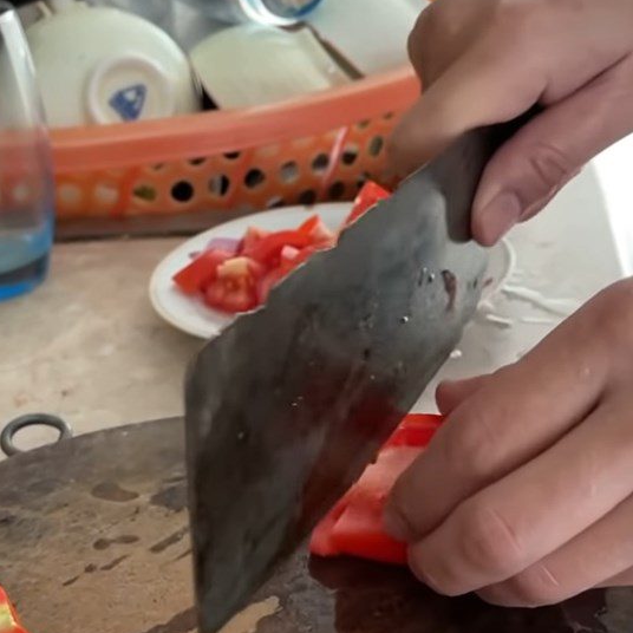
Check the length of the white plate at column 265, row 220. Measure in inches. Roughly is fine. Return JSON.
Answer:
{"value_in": 6}
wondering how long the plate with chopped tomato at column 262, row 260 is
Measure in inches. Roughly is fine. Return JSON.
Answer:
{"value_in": 6}
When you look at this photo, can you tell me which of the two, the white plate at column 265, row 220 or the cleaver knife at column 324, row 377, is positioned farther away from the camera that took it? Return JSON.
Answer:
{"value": "white plate"}
